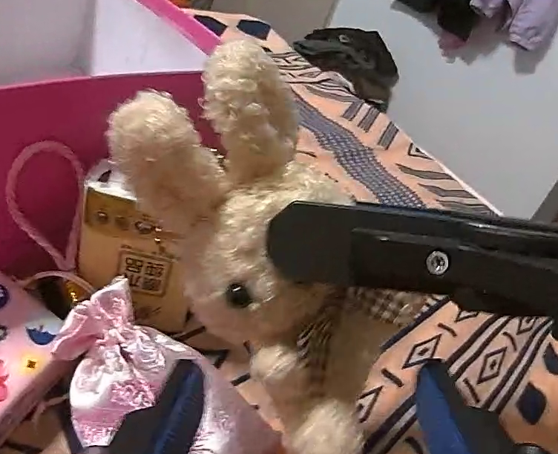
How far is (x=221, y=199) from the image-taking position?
0.371ft

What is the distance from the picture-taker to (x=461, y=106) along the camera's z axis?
1.46 m

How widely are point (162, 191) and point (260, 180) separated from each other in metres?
0.02

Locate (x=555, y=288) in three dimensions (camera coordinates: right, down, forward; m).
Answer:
(0.050, 0.011, 0.071)

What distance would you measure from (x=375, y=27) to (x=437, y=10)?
301 mm

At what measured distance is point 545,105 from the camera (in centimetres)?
123.5

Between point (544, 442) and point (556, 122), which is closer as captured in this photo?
point (544, 442)

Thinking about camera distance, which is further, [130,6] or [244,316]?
[130,6]

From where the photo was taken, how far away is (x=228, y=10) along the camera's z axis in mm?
2282

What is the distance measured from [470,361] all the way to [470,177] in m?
1.38

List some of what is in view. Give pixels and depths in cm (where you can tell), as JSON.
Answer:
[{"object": "pink satin pouch", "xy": [148, 394]}, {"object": "tan carton", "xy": [131, 249], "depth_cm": 17.3}]

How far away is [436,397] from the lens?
9.6 cm

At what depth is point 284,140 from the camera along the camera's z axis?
0.379ft

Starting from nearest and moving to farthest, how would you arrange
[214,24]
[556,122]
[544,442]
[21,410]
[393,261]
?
[393,261], [21,410], [544,442], [214,24], [556,122]

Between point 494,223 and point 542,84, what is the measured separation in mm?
1460

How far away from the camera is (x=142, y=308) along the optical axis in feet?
0.63

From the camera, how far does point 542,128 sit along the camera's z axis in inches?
49.72

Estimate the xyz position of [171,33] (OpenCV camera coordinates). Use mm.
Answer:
(-68, -119, 261)
